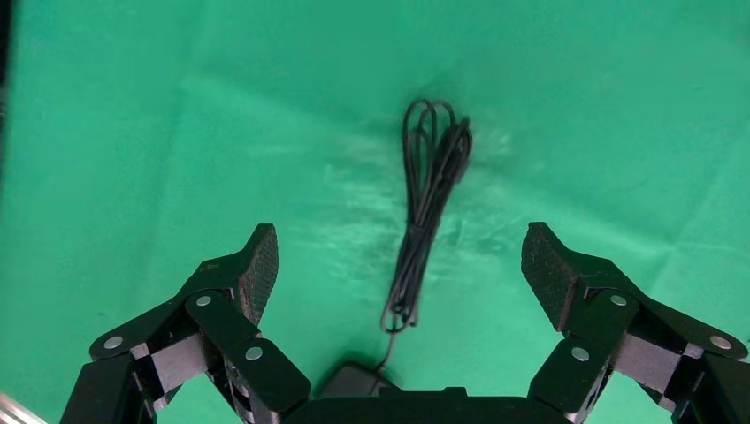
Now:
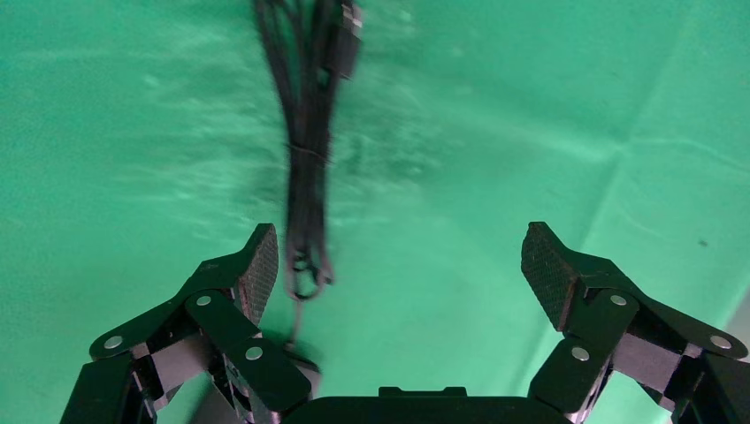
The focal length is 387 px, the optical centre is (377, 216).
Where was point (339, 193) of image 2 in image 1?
[438, 257]
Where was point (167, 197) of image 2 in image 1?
[320, 245]
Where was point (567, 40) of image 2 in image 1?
[626, 163]
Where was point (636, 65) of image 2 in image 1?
[683, 186]
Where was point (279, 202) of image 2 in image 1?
[394, 257]
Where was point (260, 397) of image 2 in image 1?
on the gripper
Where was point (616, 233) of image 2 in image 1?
hidden
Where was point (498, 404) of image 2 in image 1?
on the gripper
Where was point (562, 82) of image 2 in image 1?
[620, 194]
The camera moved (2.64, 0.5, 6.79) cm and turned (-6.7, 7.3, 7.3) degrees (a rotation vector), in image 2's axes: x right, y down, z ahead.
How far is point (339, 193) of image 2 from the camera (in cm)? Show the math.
Match in image 1: (438, 257)
Lens distortion: small
Without the rotation = (438, 257) rotated by (6.7, -7.3, -7.3) degrees = (390, 207)
Disparity in x = 390 - 339 = 51 px
Pixels from centre = 390 - 377 = 13 px
Depth = (focal length · move right - pixels from centre · move ahead) / disparity = (387 · 2.64 - 13 · 6.79) / 51 = (1021.68 - 88.27) / 51 = 933.41 / 51 = 18.3 cm
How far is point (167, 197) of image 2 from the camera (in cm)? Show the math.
Match in image 1: (320, 245)
Lens distortion: small
Without the rotation = (320, 245) rotated by (6.7, -7.3, -7.3) degrees = (270, 210)
Disparity in x = 270 - 167 = 103 px
Pixels from centre = 270 - 377 = -107 px
Depth = (focal length · move right - pixels from centre · move ahead) / disparity = (387 · 2.64 - (-107) · 6.79) / 103 = (1021.68 - (-726.53)) / 103 = 1748.21 / 103 = 17.0 cm
